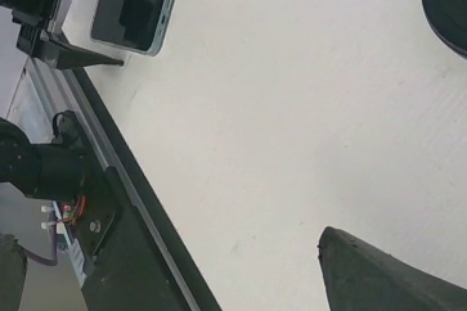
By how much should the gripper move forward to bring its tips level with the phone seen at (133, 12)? That'd be 0.399 m.
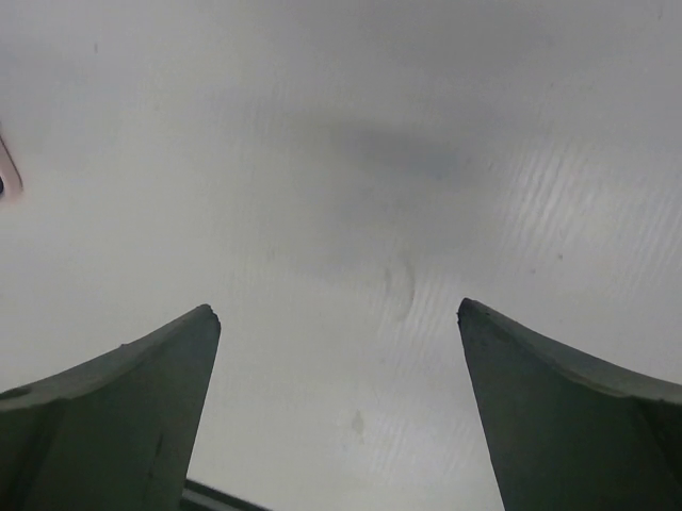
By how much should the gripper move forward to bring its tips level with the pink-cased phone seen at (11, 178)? That'd be 0.160 m.
